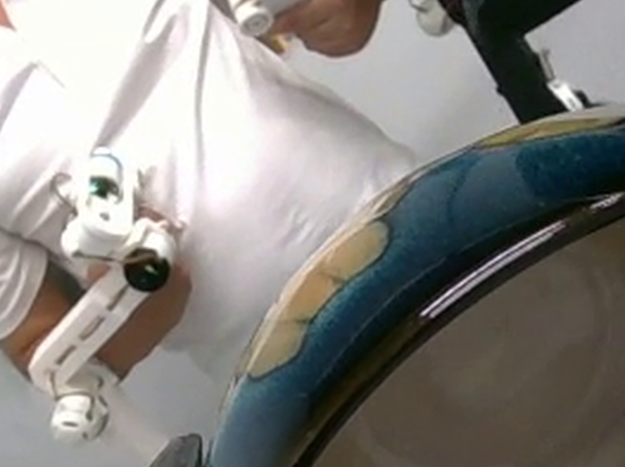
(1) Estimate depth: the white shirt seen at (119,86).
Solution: 0.926 m
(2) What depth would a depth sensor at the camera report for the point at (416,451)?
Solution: 0.160 m
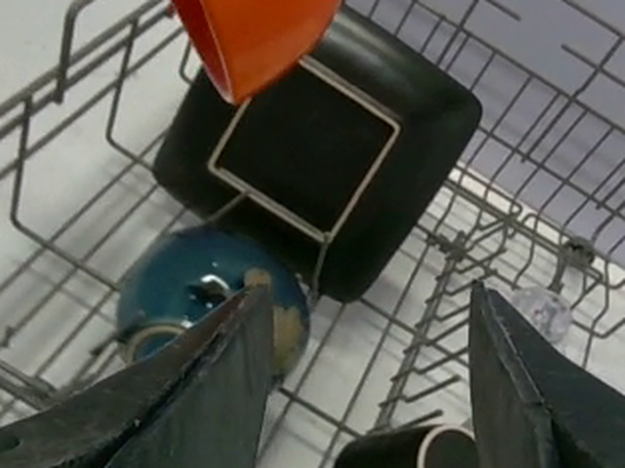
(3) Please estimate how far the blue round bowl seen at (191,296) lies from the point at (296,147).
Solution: 0.145 m
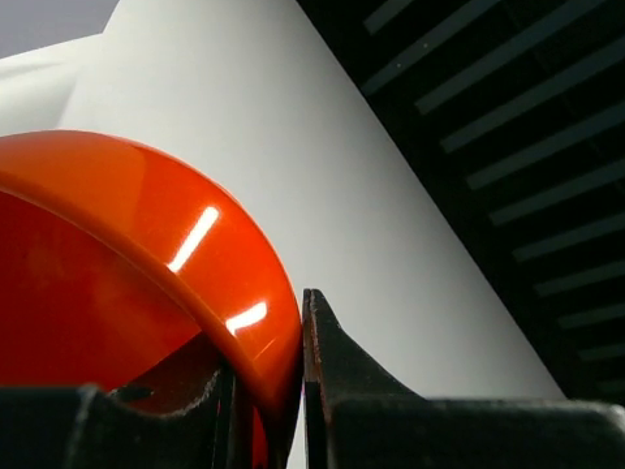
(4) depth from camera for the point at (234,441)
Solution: 0.090 m
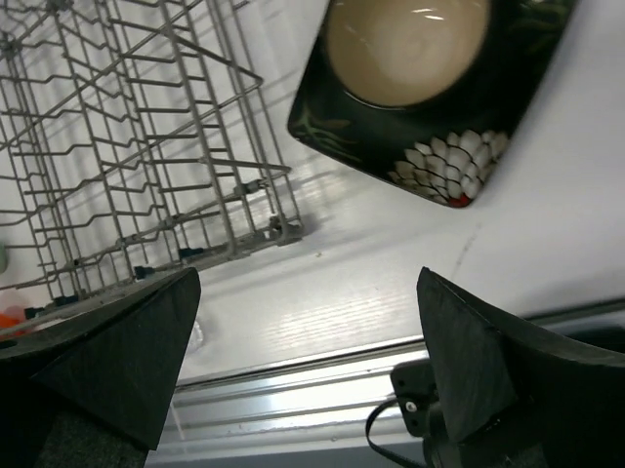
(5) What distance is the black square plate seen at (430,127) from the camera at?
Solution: 0.318 m
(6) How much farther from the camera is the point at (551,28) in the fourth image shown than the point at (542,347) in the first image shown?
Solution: 0.116 m
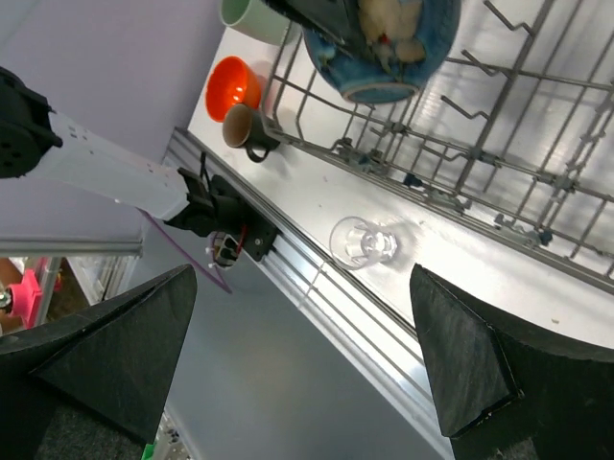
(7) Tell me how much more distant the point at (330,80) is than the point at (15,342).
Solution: 0.211 m
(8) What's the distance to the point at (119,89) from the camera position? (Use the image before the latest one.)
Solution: 0.466 m
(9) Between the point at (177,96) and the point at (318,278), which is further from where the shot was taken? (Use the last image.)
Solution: the point at (177,96)
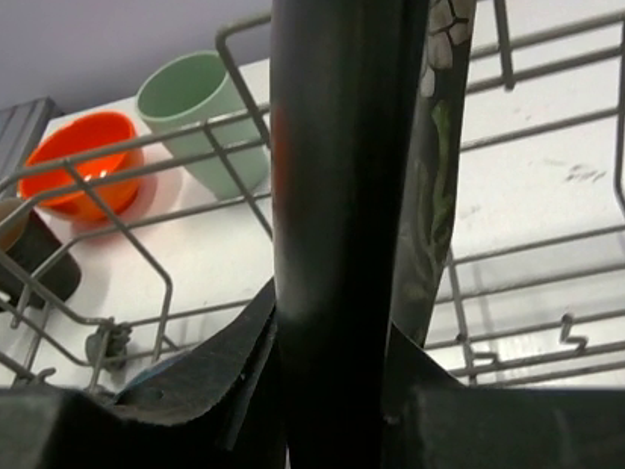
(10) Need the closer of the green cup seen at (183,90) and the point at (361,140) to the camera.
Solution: the point at (361,140)
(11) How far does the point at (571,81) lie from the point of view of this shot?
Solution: 0.464 m
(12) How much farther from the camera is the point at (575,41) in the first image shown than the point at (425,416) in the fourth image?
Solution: 1.788 m
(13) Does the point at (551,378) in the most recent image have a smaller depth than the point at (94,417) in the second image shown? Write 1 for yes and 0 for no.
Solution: 0
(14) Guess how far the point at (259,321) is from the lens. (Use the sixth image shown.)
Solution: 0.108 m
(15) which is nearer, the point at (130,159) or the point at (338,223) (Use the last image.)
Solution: the point at (338,223)
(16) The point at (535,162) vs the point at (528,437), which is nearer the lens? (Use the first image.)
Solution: the point at (535,162)
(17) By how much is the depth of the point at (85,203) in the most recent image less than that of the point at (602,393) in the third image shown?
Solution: 1.452 m
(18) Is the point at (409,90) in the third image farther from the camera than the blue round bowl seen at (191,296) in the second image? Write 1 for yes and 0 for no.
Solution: 1
